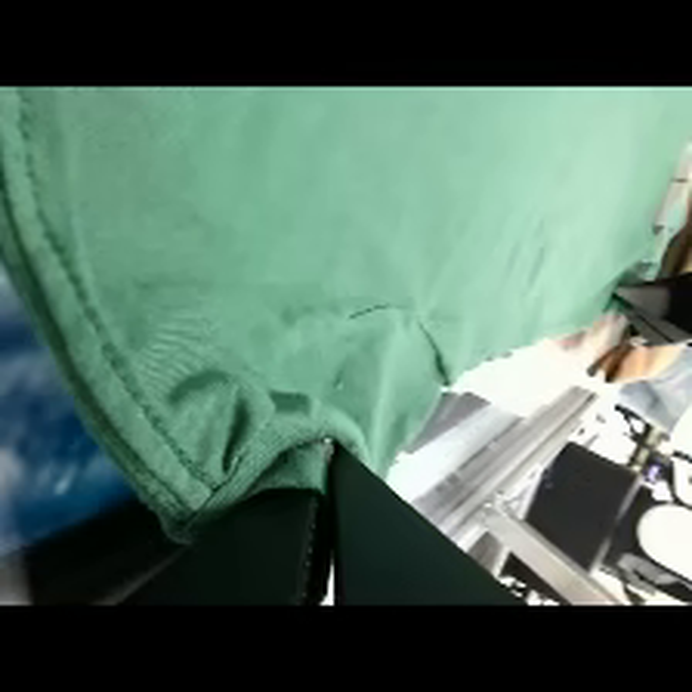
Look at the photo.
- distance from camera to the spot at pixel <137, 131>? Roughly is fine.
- 14 centimeters
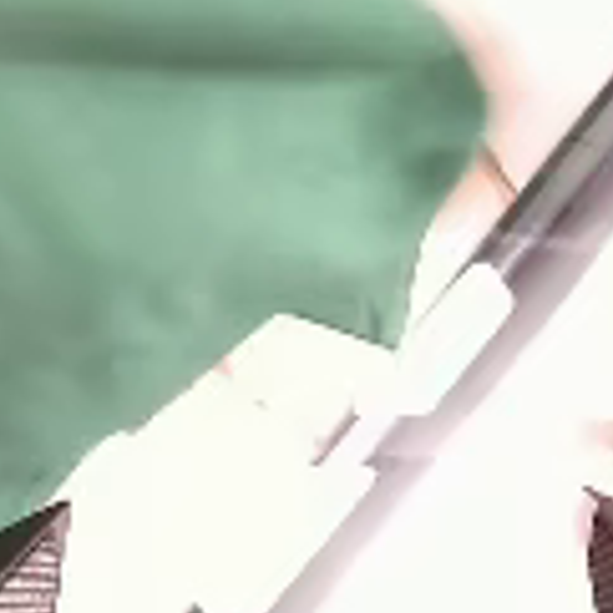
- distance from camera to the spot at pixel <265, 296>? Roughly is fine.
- 35 centimeters
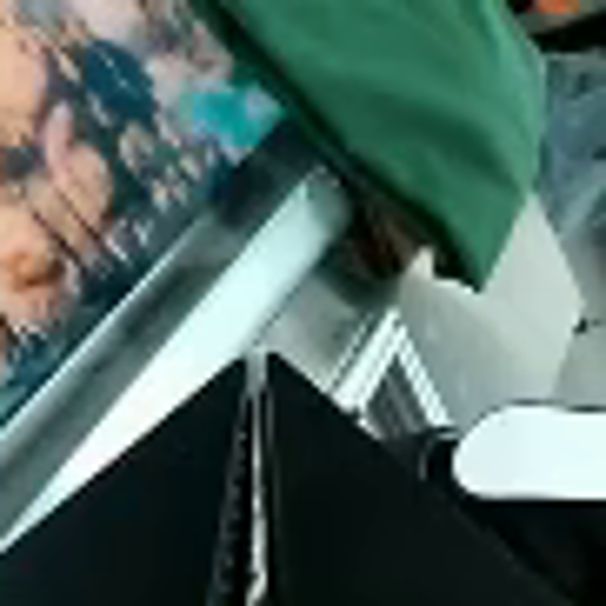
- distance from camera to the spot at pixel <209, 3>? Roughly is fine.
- 85 centimeters
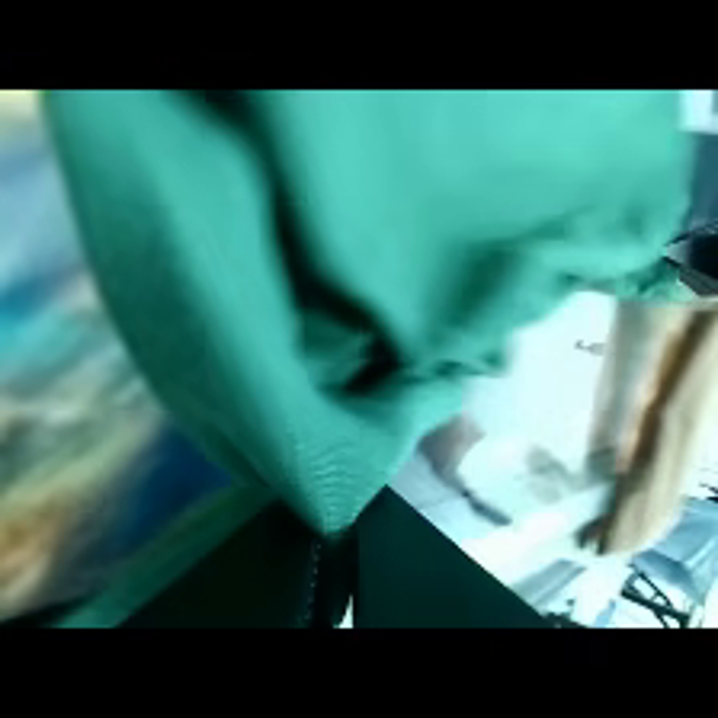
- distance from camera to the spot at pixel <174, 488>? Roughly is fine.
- 26 centimeters
